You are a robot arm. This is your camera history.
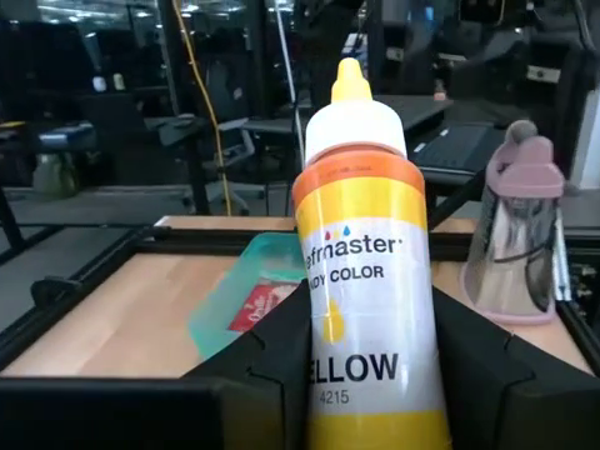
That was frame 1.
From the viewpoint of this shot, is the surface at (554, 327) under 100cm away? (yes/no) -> Yes
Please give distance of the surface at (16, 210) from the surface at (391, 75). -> Estimated: 403.5cm.
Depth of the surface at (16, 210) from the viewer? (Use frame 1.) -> The depth is 359.2cm.
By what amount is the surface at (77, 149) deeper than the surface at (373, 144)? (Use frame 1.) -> Roughly 223.3cm farther from the camera.
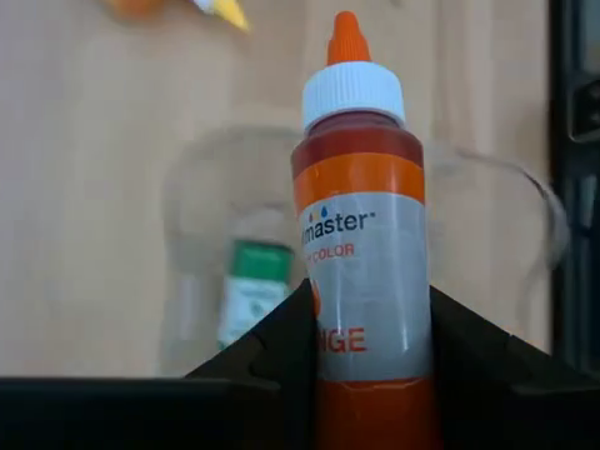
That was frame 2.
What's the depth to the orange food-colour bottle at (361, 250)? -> That's 7.8cm.
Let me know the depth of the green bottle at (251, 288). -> It's 23.6cm away.
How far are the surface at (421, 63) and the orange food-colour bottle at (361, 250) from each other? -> About 26.4cm.
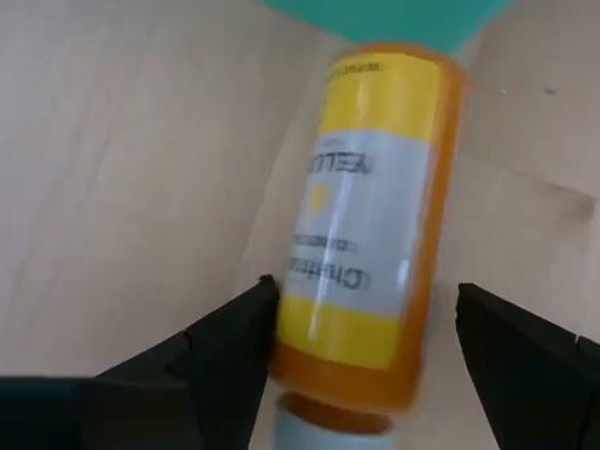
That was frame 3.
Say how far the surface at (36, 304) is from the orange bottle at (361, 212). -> The distance is about 8.9cm.
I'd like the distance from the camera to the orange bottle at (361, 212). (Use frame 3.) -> Close to 8.2cm.
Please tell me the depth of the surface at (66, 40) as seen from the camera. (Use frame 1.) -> It's about 349.9cm away.
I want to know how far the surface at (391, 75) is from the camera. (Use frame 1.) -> That's 44.0cm.
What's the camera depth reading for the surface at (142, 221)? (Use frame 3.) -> Its depth is about 11.3cm.
